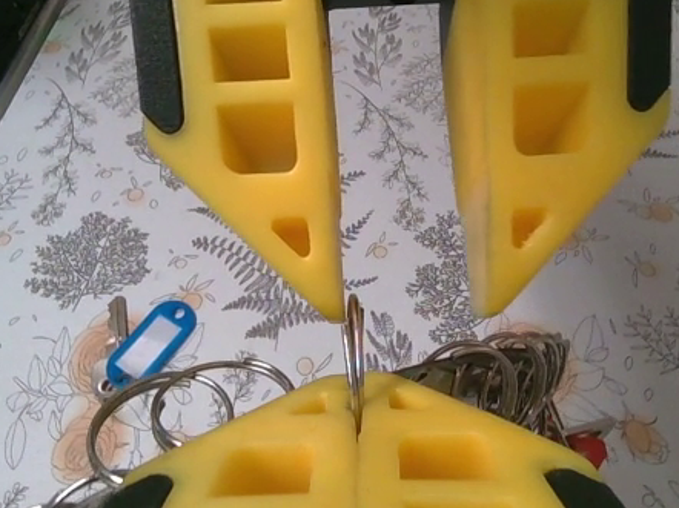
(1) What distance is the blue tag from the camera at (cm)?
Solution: 28.8
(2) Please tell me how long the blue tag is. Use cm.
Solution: 4.8
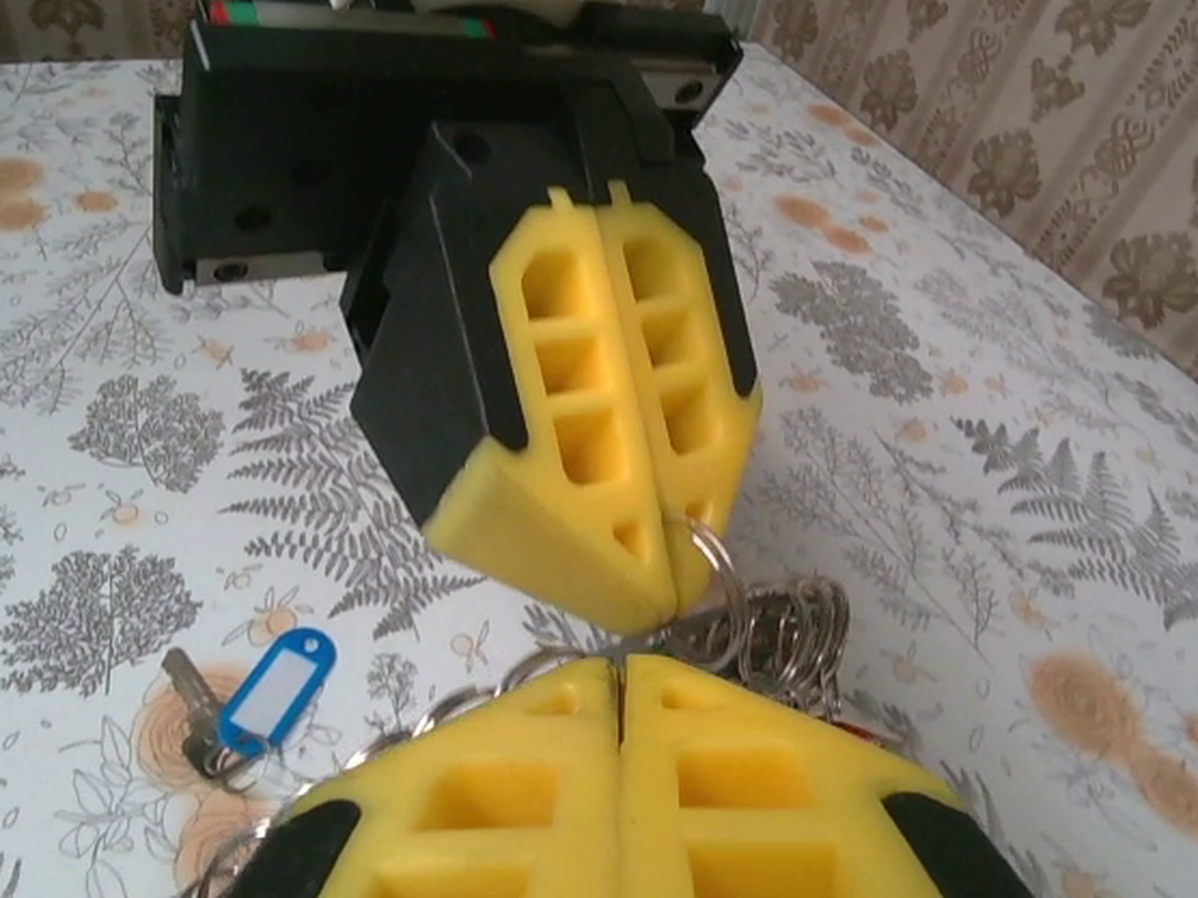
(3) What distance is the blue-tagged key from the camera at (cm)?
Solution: 29.2
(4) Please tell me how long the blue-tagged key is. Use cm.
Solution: 4.7
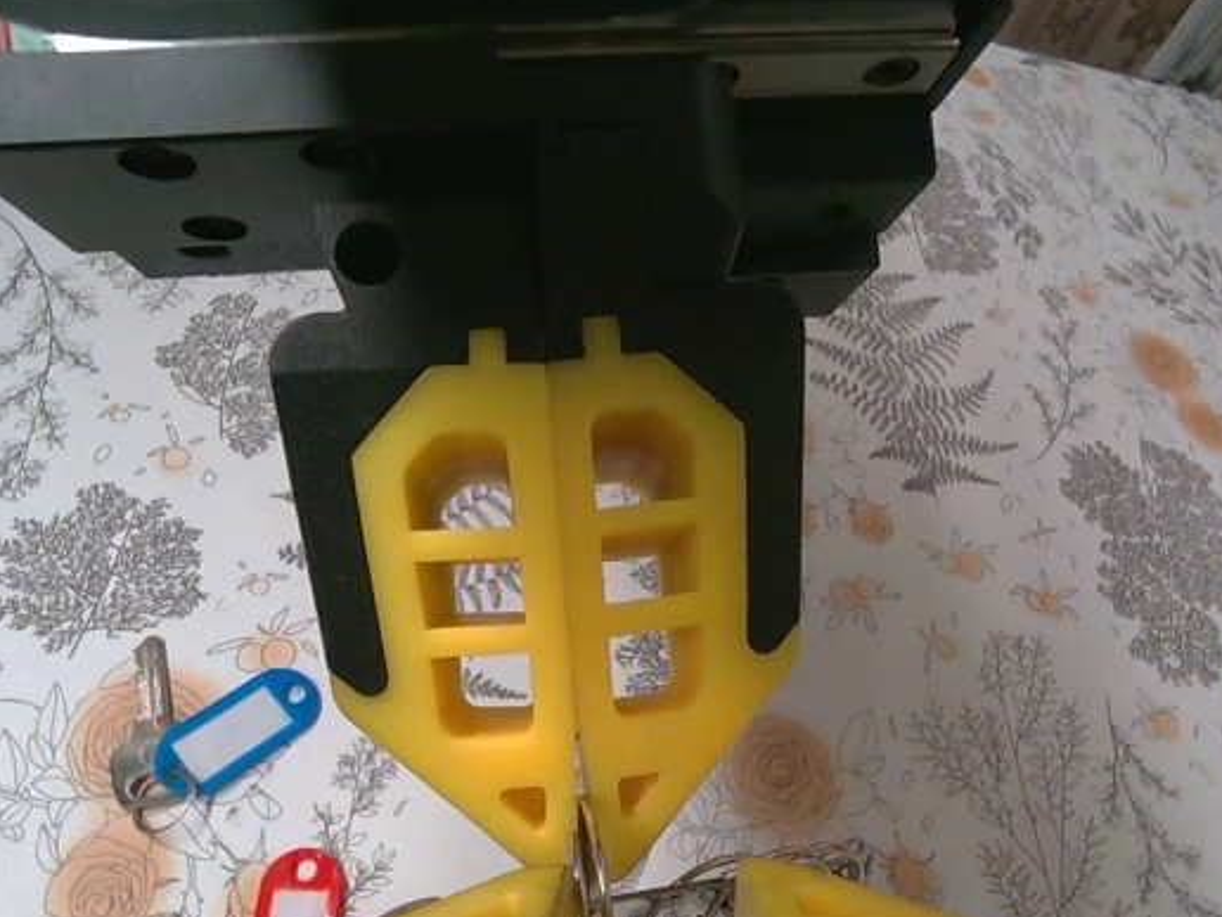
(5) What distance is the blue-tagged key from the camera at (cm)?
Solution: 27.2
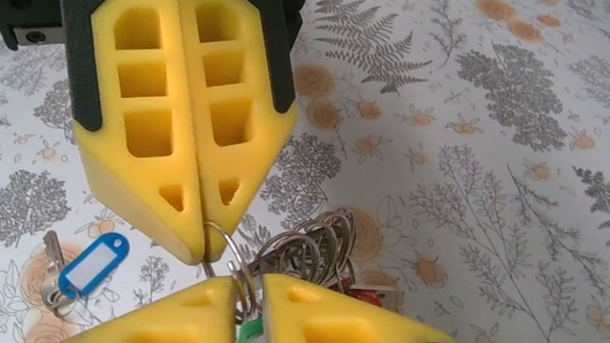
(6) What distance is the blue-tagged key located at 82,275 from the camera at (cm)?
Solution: 27.8
